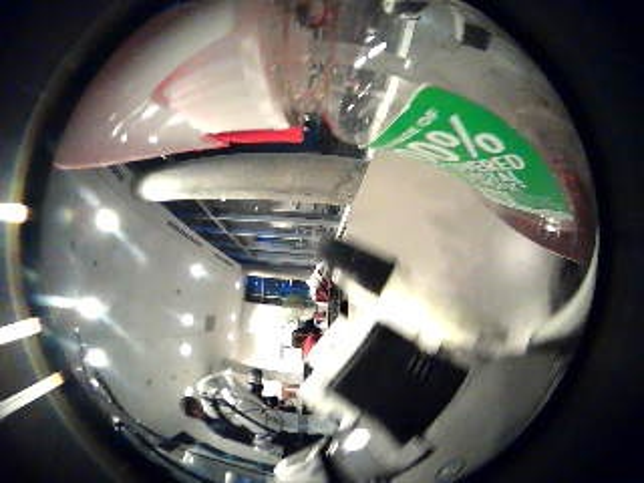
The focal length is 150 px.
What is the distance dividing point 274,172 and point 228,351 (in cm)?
687.0

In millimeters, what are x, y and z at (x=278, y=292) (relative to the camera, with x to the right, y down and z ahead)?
(-2036, 2653, 6979)

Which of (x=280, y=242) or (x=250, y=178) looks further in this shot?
(x=280, y=242)

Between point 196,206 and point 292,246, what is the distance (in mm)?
3233

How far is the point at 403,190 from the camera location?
0.338m

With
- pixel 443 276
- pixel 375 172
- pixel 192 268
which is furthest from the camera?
pixel 192 268

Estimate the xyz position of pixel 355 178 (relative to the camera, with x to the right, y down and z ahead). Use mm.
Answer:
(369, -645, 1555)

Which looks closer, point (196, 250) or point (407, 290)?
point (407, 290)

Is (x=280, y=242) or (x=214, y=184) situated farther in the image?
(x=280, y=242)

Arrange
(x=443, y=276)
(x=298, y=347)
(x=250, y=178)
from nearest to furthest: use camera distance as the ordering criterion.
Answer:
(x=443, y=276) → (x=250, y=178) → (x=298, y=347)

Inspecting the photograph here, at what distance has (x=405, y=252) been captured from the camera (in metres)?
0.320

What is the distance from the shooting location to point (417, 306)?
9.84 inches

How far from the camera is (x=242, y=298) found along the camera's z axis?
643.5cm

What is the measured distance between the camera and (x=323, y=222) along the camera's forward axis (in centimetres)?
349.9

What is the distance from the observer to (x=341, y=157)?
1600 millimetres

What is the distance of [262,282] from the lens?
710.3 cm

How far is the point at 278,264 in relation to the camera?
6.716 metres

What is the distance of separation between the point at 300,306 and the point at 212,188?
243.36 inches

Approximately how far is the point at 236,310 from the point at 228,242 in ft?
10.521

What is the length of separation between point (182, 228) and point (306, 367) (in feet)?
13.478

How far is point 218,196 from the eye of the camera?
167.2 cm

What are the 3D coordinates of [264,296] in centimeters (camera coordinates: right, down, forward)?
(-272.4, 285.6, 685.2)

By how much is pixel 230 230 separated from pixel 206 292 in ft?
7.394
